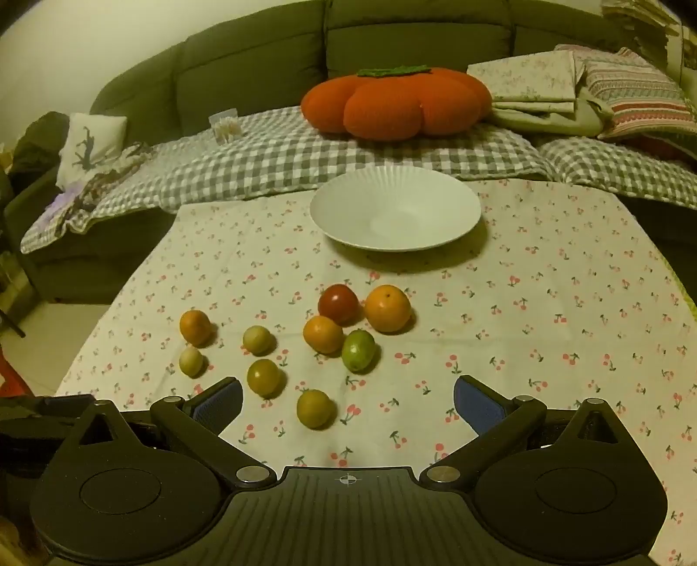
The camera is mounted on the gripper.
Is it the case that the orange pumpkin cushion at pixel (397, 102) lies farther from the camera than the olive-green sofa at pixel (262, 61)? no
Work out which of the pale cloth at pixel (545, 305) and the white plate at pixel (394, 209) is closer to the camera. the pale cloth
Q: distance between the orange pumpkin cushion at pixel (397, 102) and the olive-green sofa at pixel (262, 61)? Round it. 71 centimeters
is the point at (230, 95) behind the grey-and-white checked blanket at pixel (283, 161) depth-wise yes
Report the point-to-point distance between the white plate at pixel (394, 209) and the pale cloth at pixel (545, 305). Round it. 24 centimeters
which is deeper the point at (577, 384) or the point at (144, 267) the point at (144, 267)
